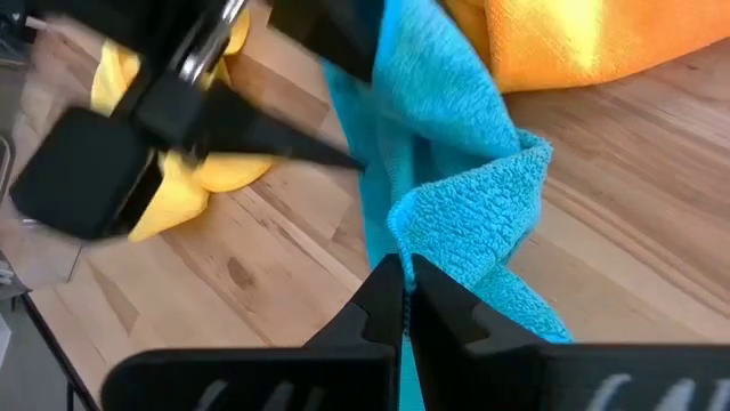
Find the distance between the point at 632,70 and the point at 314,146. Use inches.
About 5.9 in.
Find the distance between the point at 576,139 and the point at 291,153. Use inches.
About 5.7 in.
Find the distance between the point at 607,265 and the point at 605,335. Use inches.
About 1.4 in.
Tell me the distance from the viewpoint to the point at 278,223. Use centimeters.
The camera is 27.9 cm from the point at 278,223.
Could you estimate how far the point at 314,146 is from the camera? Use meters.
It's about 0.176 m away.
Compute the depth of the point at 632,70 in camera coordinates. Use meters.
Around 0.168 m.
